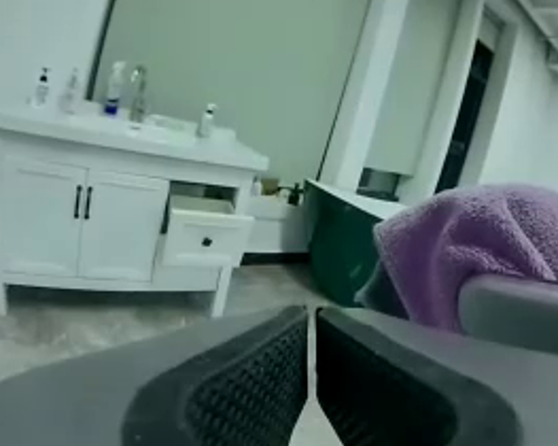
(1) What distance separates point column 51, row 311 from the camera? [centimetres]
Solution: About 122 cm.
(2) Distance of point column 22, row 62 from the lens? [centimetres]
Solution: About 108 cm.
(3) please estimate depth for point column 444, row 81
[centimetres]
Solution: About 239 cm.
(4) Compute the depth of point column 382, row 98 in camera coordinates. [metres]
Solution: About 2.02 m.
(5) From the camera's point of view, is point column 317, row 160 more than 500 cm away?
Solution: Nope.
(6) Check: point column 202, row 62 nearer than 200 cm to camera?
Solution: Yep.
